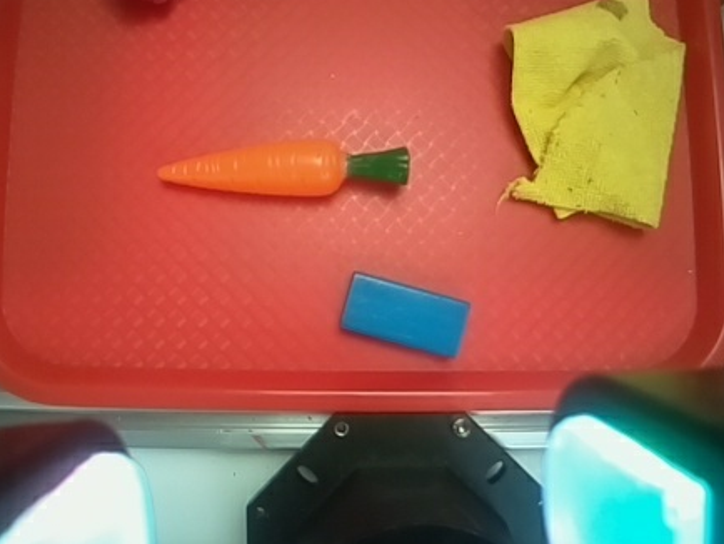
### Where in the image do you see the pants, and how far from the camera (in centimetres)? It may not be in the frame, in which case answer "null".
null

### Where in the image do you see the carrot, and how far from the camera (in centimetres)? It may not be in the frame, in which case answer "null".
<262, 167>, 27.0 centimeters

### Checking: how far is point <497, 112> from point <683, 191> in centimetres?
Just about 11.1 centimeters.

